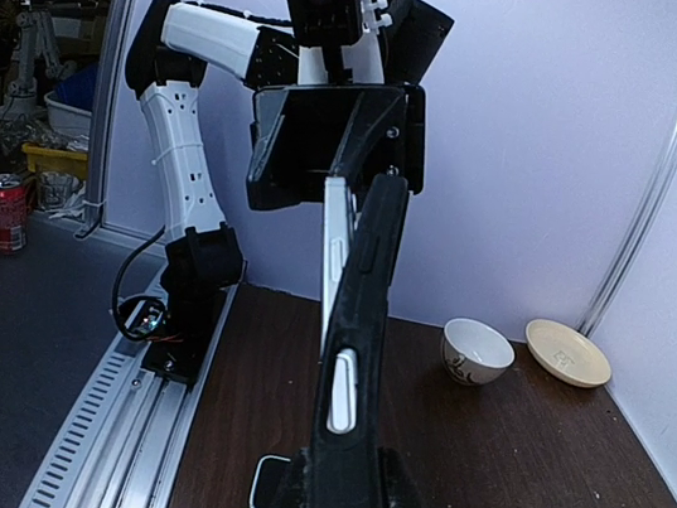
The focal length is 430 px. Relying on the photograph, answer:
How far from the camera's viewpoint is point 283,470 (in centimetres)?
38.9

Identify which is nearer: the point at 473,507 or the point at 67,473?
the point at 67,473

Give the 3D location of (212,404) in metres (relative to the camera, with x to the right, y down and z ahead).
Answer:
(-0.142, 0.170, 0.450)

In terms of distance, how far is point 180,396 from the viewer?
445 mm

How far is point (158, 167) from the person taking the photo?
0.479 meters

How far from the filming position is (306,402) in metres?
0.497

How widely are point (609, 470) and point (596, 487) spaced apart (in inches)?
2.09

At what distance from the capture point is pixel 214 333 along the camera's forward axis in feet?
1.848

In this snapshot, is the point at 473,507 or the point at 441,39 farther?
the point at 473,507

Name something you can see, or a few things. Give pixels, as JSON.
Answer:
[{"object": "silver-edged phone", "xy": [270, 487]}]

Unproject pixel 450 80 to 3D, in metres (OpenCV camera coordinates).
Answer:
(0.173, -0.269, 0.610)

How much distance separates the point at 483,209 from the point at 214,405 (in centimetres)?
53.0

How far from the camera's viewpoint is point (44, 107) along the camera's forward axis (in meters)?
1.009

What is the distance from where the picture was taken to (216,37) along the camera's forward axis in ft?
1.228

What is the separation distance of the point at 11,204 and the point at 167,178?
282mm

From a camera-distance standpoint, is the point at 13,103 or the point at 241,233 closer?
the point at 241,233

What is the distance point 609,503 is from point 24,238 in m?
0.941

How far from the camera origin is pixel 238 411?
0.455m
